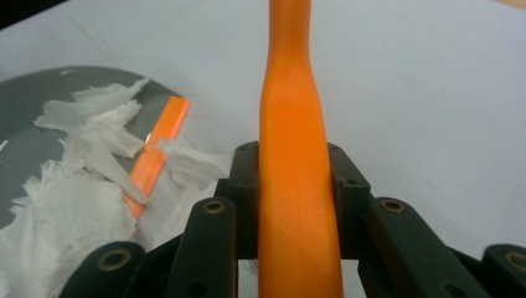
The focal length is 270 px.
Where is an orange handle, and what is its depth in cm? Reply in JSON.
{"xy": [300, 267], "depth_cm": 7.0}
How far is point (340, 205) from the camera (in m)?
0.08
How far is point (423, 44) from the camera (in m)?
0.23
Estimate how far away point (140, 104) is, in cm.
23.4
